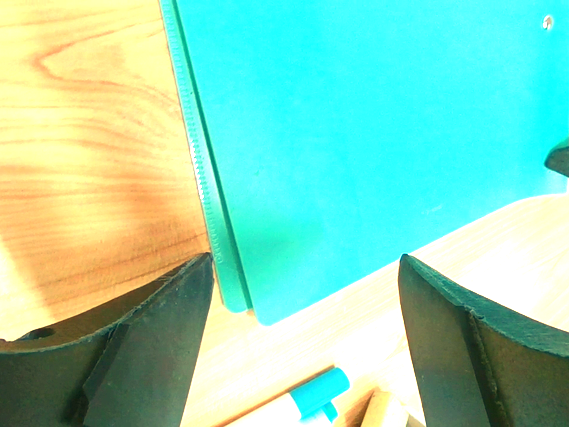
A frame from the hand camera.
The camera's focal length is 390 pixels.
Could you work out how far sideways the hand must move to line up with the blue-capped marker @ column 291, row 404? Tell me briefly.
Best guess: 6 millimetres left.
